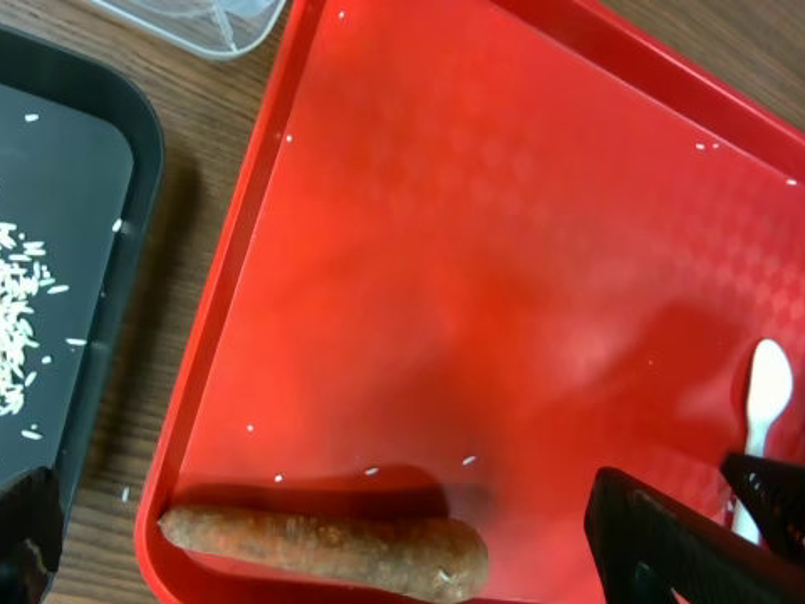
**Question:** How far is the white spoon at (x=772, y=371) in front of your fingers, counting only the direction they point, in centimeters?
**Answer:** Around 20.2 cm.

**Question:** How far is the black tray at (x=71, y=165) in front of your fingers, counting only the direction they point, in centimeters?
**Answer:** Around 12.4 cm.

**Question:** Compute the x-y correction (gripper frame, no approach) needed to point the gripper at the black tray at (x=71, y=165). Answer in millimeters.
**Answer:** Left 91 mm, up 31 mm.

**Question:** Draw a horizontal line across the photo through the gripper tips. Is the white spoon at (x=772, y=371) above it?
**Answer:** Yes.

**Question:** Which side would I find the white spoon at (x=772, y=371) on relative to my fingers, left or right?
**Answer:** Right.

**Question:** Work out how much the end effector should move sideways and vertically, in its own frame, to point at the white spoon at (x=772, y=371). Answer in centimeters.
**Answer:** Right 26.7 cm, down 10.6 cm.

